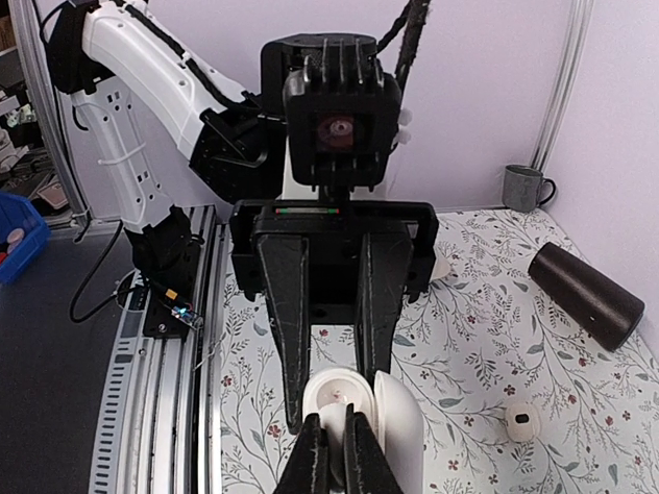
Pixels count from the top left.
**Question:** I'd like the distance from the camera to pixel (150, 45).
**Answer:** approx. 0.239m

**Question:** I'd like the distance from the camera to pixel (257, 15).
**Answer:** approx. 0.474m

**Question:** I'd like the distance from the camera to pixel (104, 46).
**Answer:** approx. 0.241m

